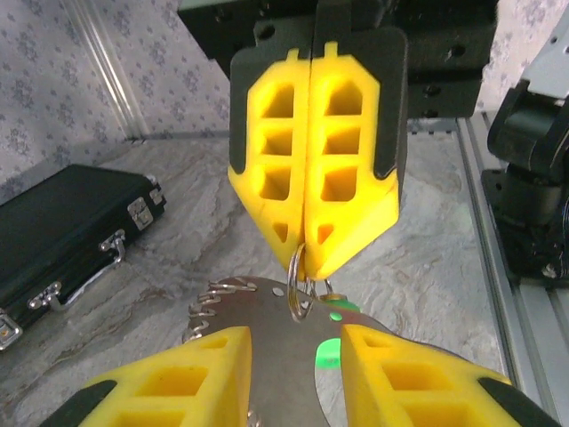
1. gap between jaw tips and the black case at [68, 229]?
41.9 cm.
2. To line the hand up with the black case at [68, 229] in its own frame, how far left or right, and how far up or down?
Left 27.0 cm; down 12.4 cm.
